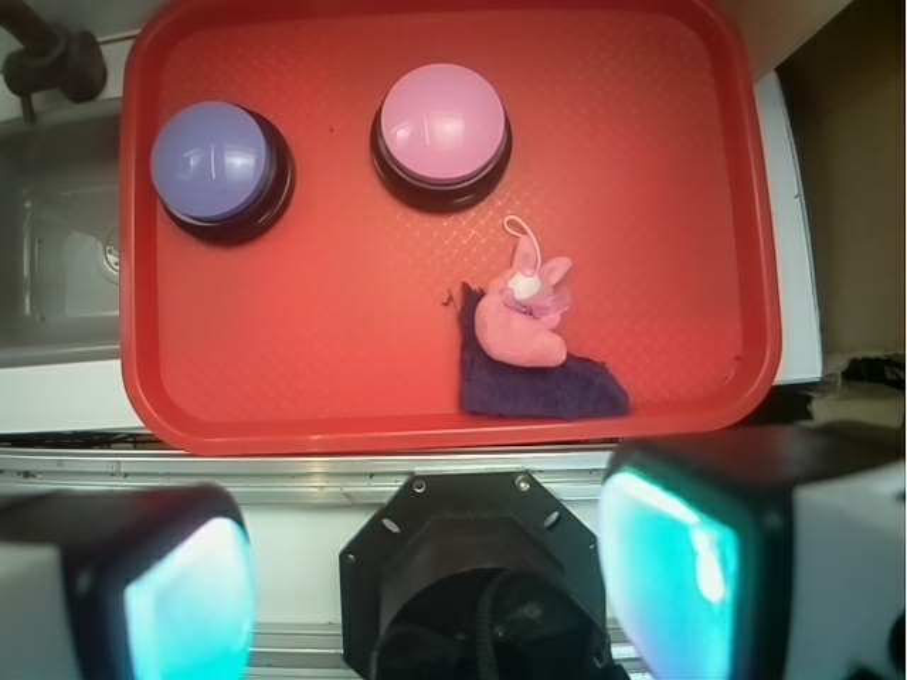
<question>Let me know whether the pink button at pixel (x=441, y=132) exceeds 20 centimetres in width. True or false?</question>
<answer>False</answer>
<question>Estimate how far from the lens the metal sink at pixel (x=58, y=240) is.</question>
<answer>The metal sink at pixel (x=58, y=240) sits about 29.0 centimetres away.</answer>
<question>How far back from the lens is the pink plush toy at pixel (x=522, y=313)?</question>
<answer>Maybe 26.1 centimetres.</answer>
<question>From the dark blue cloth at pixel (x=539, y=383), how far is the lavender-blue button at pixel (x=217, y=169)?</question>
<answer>They're about 22.2 centimetres apart.</answer>
